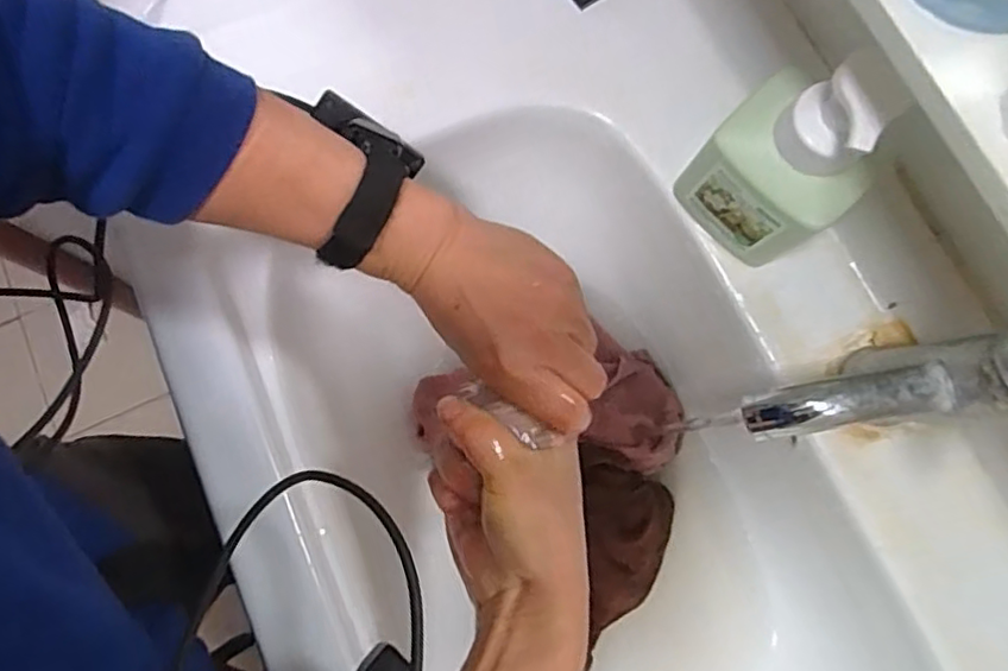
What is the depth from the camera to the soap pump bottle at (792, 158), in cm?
41.5
